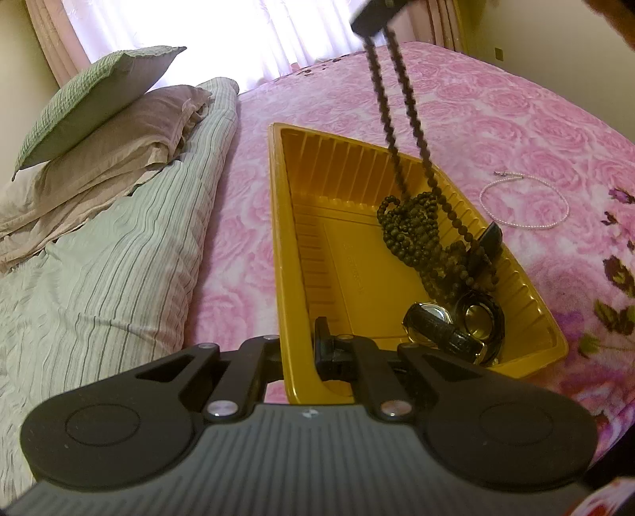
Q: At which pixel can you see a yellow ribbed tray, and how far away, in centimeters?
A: [317, 237], 25.8 cm
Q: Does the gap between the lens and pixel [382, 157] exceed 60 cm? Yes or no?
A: No
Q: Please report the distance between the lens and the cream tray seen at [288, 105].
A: Not in this picture
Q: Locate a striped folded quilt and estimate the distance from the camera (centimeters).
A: [99, 278], 26.6 cm
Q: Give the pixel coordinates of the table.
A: Not visible
